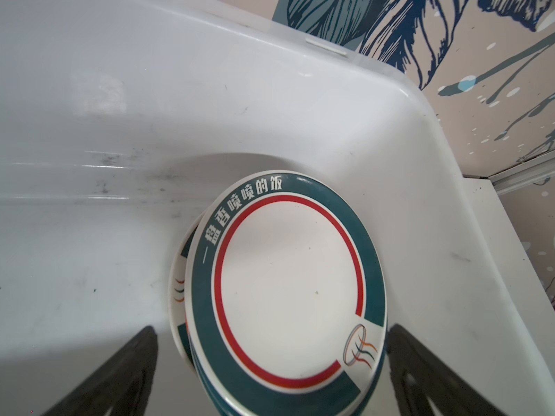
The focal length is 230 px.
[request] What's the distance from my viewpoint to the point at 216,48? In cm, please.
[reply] 14.4 centimeters
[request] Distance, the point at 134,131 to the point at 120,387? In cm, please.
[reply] 17.5 centimeters
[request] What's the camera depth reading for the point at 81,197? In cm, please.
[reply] 19.7 centimeters
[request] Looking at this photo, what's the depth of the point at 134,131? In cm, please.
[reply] 18.7 centimeters
